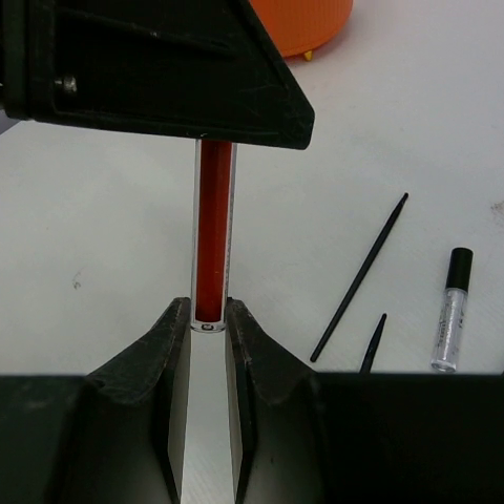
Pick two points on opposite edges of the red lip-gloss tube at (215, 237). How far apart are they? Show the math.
Physical span ≈ 1.2 cm
Opposite edges: (194, 236), (230, 238)
Apparent span = √((230 - 194)² + (238 - 236)²) = 36 px
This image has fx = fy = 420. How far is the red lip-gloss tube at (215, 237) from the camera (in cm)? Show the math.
Depth = focal length × physical span / apparent span = 420 × 1.2 / 36 = 14.0 cm
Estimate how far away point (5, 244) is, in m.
0.428
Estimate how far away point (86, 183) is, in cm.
44.4
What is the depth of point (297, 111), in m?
0.122
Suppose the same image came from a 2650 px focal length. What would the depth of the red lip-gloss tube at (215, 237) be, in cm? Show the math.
Depth = focal length × physical span / apparent span = 2650 × 1.2 / 36 = 88.3 cm
